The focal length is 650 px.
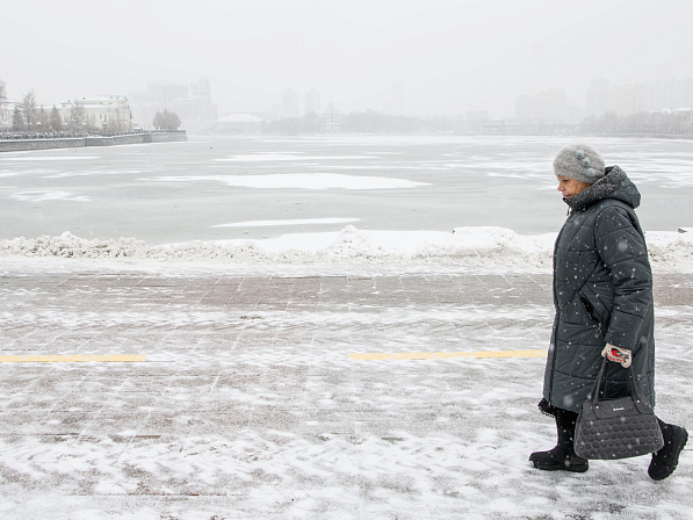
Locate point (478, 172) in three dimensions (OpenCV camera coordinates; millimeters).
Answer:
(6262, -4149, 31079)

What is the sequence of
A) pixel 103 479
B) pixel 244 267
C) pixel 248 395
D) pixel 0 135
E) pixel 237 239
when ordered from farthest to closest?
pixel 0 135 → pixel 237 239 → pixel 244 267 → pixel 248 395 → pixel 103 479

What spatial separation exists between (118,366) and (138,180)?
23.2m

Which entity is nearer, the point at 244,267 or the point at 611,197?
the point at 611,197

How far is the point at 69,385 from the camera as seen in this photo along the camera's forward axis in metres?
4.61

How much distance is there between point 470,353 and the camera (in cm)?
528

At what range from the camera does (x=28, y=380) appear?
15.4 feet

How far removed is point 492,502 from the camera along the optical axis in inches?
127

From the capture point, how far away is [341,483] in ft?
11.1

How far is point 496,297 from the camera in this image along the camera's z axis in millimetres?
7044

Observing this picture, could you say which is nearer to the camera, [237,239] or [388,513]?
[388,513]

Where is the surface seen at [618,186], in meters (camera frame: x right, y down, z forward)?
(1.22, -0.33, 2.97)

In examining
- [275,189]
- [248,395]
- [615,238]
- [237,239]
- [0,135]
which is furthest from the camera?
[0,135]

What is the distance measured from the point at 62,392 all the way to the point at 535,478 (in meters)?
3.14

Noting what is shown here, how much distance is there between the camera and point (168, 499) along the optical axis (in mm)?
3234

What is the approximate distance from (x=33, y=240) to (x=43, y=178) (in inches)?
825

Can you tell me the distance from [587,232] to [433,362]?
2317 mm

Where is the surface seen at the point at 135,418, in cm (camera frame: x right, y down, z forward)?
(-133, 100, 410)

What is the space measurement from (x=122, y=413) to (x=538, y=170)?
102 ft

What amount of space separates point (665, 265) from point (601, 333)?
21.6 feet

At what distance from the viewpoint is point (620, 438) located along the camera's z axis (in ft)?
9.65

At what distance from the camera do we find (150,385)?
4.62 m
